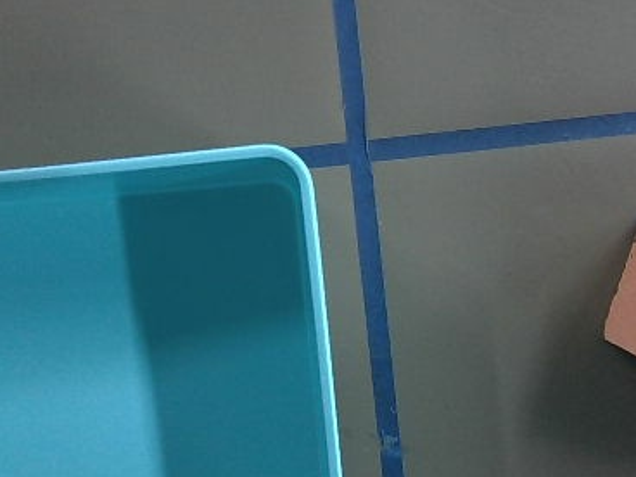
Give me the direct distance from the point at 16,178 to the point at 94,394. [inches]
approx. 5.4 in
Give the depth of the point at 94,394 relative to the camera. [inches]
approx. 14.4 in
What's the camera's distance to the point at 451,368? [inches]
approx. 14.4 in
